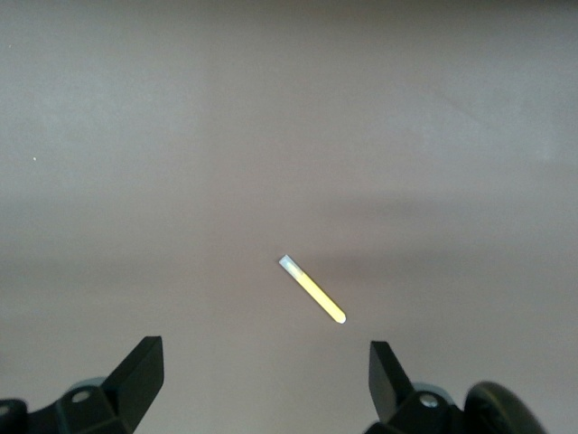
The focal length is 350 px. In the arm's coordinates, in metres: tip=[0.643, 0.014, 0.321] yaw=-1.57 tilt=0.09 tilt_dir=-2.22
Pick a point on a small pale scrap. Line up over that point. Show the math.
Small pale scrap: pixel (285, 261)
Where the gripper would land: (264, 222)
Error right in the image: about 0.029 m
Error up in the image: about -0.056 m
Image right, in the arm's axes = (cos(yaw), sin(yaw)) = (cos(-1.57), sin(-1.57)) = (0.001, -1.000)
Image up, in the arm's axes = (-sin(yaw), cos(yaw)) = (1.000, 0.001)
Move = error right * image right + error up * image up = 0.029 * (0.001, -1.000) + (-0.056) * (1.000, 0.001) = (-0.056, -0.029) m
Target = tip + move = (0.643, 0.014) + (-0.056, -0.029) = (0.587, -0.015) m
Length of the move = sqrt((-0.056)^2 + (-0.029)^2) = 0.063 m
Lined up before moving (within 0.02 m)? 0.063 >= 0.02, so no
